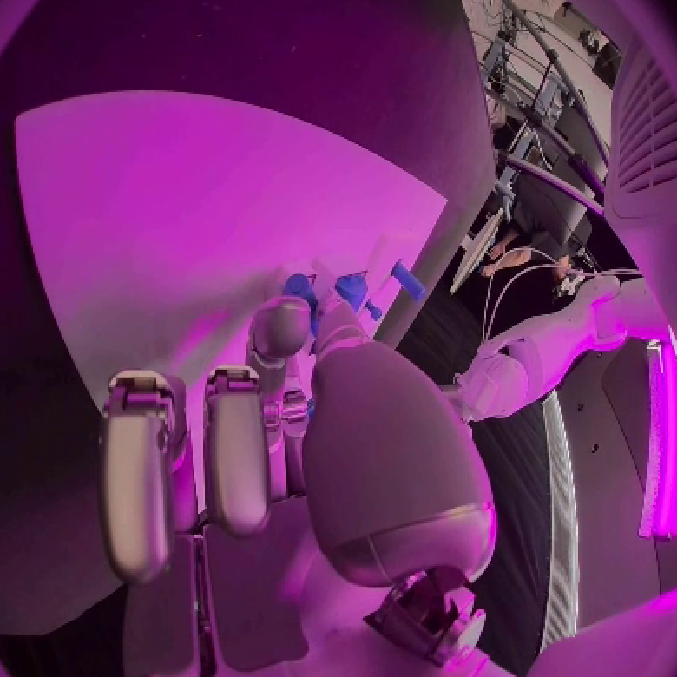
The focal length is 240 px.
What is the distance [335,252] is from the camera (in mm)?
164

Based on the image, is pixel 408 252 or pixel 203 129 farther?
pixel 408 252

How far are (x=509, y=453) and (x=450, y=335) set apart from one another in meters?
0.957

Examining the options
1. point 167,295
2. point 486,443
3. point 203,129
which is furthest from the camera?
point 486,443

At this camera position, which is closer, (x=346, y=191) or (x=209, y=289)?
(x=209, y=289)

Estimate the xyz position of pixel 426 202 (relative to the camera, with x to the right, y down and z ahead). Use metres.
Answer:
(0.101, -0.125, 0.241)

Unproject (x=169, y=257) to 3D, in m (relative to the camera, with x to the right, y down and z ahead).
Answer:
(-0.065, -0.026, 0.074)

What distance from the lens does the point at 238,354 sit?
5.62 inches

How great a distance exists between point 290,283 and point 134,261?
3.15 inches

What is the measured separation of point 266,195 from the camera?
3.75 inches

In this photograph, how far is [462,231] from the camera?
20.79 inches

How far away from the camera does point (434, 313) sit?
207.3 cm

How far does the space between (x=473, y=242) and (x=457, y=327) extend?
830mm

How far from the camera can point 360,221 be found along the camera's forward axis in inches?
6.48

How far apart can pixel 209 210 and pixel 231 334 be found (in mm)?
63

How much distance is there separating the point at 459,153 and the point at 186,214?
0.968ft

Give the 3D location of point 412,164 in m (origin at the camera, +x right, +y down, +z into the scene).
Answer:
(0.063, -0.118, 0.173)

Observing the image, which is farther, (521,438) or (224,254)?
(521,438)

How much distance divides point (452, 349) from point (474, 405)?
5.736 feet

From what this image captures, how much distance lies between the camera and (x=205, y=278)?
93mm

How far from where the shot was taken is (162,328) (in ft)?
0.282

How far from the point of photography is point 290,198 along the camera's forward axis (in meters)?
0.107

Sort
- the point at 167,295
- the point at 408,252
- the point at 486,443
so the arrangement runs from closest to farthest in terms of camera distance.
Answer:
the point at 167,295
the point at 408,252
the point at 486,443
